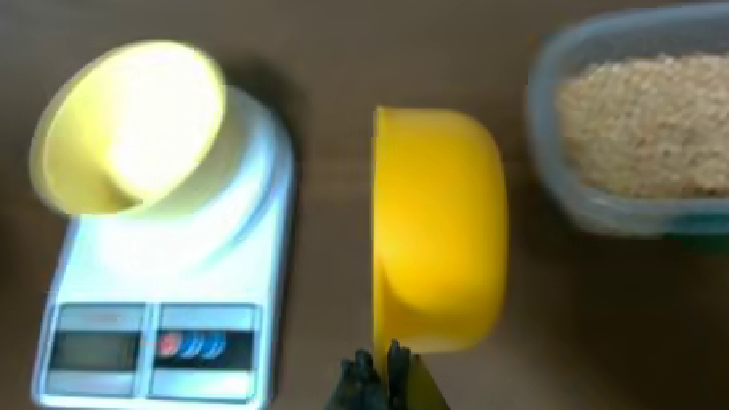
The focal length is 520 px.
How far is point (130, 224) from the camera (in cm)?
32.3
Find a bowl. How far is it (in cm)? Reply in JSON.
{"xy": [130, 127], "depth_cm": 34.2}
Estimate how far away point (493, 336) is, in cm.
29.1
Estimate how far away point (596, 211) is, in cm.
24.0
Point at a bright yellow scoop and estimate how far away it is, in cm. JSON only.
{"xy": [440, 229], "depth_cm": 10.7}
